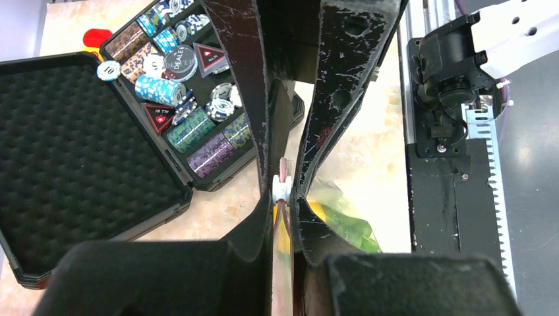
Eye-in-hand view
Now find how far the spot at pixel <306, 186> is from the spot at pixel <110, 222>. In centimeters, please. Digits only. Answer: 33.7
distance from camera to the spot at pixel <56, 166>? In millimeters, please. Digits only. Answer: 389
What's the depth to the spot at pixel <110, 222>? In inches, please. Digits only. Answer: 14.8
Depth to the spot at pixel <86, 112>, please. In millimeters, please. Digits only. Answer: 447
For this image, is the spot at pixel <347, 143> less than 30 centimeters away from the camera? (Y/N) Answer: N
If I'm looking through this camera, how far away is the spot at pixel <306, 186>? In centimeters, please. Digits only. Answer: 15.4
